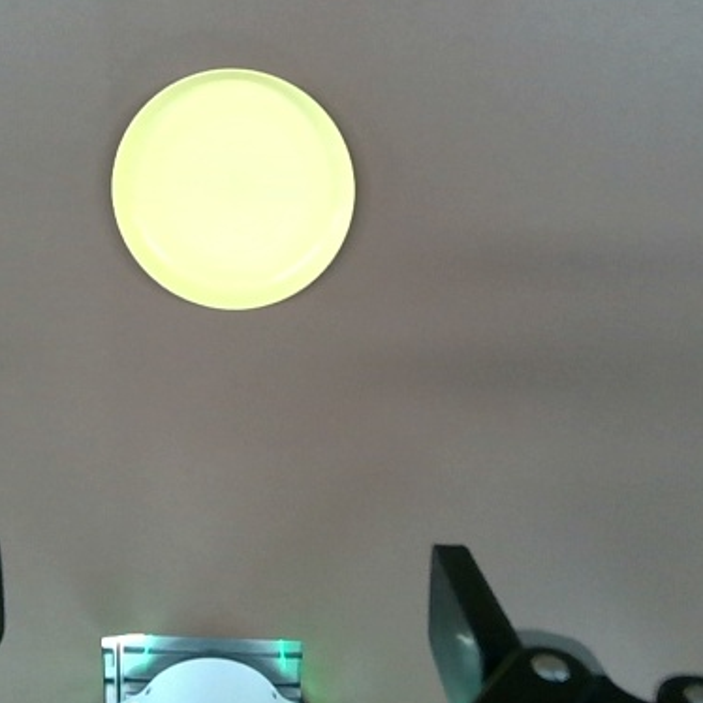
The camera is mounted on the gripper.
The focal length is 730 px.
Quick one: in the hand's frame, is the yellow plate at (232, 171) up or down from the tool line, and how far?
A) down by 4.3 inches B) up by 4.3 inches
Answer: B
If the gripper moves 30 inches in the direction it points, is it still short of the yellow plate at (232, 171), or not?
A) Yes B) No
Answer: B
